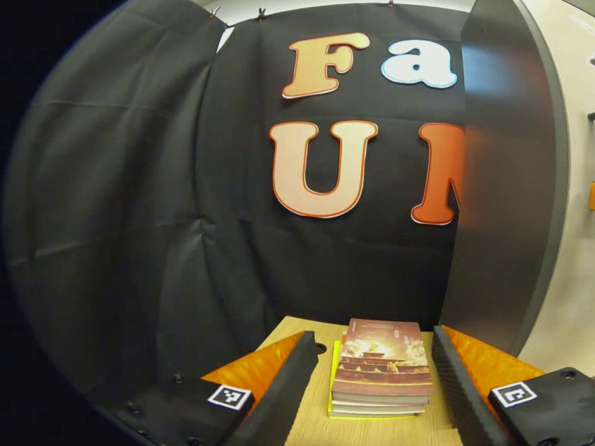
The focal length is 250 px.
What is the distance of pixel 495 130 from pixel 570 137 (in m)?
0.173

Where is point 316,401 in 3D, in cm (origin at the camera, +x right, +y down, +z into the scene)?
(0.4, 41.4, 39.0)

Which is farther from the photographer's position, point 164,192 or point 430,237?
point 164,192

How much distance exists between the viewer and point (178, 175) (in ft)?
2.400

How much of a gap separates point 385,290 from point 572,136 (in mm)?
639

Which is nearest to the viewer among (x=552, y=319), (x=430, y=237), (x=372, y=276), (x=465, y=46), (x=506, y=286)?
(x=552, y=319)

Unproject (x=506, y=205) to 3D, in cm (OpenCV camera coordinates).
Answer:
(25.9, -2.7, 23.3)

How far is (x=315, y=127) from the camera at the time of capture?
0.686m

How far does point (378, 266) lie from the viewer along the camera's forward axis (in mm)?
656

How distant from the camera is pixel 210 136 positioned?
77.3 cm

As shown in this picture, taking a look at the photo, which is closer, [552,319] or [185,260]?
[552,319]

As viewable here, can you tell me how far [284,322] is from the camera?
0.752 m

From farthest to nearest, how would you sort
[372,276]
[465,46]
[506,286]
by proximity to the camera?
[372,276], [465,46], [506,286]

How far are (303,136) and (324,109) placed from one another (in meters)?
0.111

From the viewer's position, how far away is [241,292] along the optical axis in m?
0.866

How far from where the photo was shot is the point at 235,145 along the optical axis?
2.604 ft

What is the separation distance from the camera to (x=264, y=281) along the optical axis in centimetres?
86.4

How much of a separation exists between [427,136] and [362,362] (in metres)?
0.632

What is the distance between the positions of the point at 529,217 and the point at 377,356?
39.1 centimetres

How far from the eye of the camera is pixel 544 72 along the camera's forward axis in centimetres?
10.8

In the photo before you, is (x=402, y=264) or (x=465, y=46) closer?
(x=465, y=46)

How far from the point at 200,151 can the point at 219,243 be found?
0.350m

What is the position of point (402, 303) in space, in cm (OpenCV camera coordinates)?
(29.2, 27.1, 64.1)
